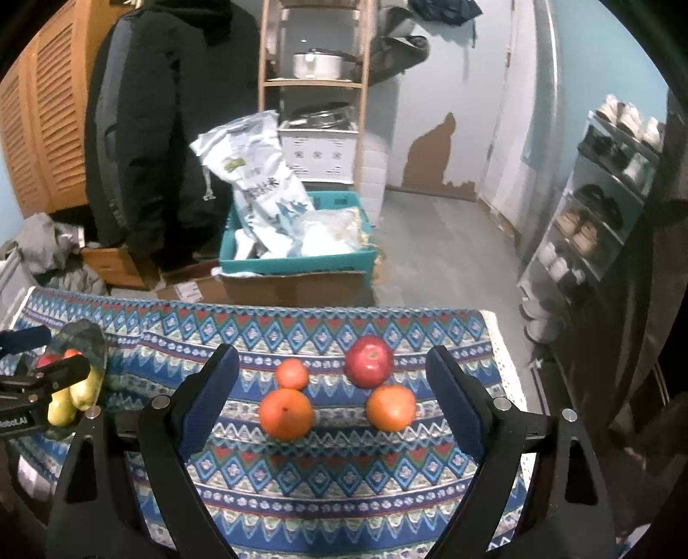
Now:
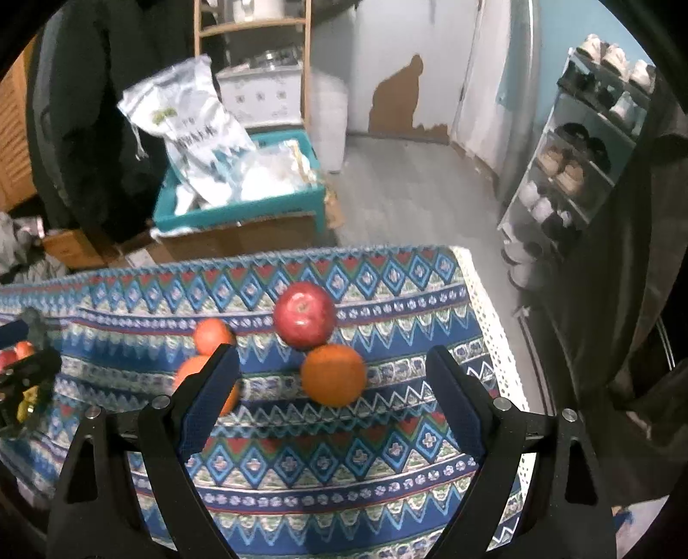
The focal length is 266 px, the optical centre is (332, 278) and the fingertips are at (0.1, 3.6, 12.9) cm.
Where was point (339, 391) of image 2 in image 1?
[395, 421]
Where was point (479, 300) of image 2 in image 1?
[500, 354]
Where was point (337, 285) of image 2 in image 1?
[392, 338]
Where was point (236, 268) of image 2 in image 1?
[309, 318]
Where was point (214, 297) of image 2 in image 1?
[289, 340]
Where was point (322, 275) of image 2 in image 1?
[381, 330]
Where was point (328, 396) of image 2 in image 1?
[386, 425]
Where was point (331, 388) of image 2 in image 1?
[390, 418]
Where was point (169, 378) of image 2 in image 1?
[244, 405]
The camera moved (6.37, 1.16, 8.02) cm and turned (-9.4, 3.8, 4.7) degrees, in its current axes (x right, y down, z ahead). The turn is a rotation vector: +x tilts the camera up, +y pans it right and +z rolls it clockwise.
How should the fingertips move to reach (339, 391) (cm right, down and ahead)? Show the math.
Same point in image 1: (395, 421)
Lens distortion: too large to triangulate
Estimated depth ≈ 22.5 cm
Right of the camera ≈ 0.6 cm
Down from the camera ≈ 10.2 cm
Offset = (right, down, depth) - fingertips = (0.6, 10.2, 22.5) - (0.1, 3.6, 12.9) = (0.5, 6.6, 9.6) cm
Between the fingers? no
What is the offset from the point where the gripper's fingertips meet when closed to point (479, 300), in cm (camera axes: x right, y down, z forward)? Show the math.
Same point in image 1: (500, 354)
Lens distortion: too large to triangulate
Estimated depth ≈ 30.3 cm
Right of the camera ≈ 18.8 cm
Down from the camera ≈ 2.9 cm
Offset = (right, down, depth) - fingertips = (18.8, 2.9, 30.3) - (0.1, 3.6, 12.9) = (18.7, -0.7, 17.4) cm
Between the fingers? no
